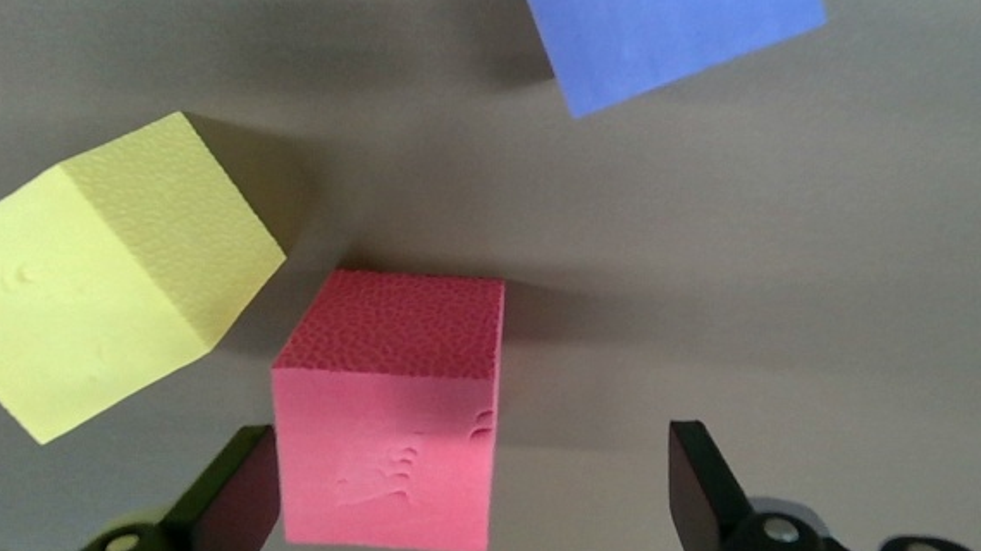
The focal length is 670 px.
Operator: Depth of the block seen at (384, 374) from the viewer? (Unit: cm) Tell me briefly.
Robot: From the viewpoint of this photo, the block seen at (384, 374) is 18 centimeters away.
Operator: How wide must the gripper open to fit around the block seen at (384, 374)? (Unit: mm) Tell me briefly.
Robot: Edge to edge, the block seen at (384, 374) spans 60 millimeters.
